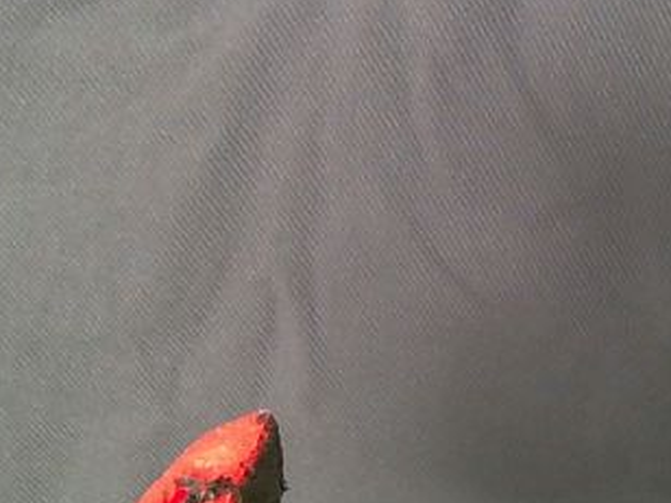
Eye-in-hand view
dist point (x=493, y=382) to point (x=290, y=421) in mm? No need to be exact. -> 46
dist point (x=438, y=434) to point (x=107, y=99) in mm? No need to be exact. -> 99
dist point (x=181, y=501) to point (x=136, y=295) in mm? No need to be exact. -> 105
depth check: point (x=190, y=131) beyond point (x=181, y=501)? -> yes
What depth does the camera see point (x=493, y=382) at in mm? No need to be exact. -> 184
How far away does point (x=107, y=99) sit from the point where this was shot in mm? No need to be exact. -> 169
How much distance separates the camera from point (x=290, y=421) in mm? No need to be exact. -> 191
What depth does the camera see point (x=438, y=434) at in mm? No need to be exact. -> 190
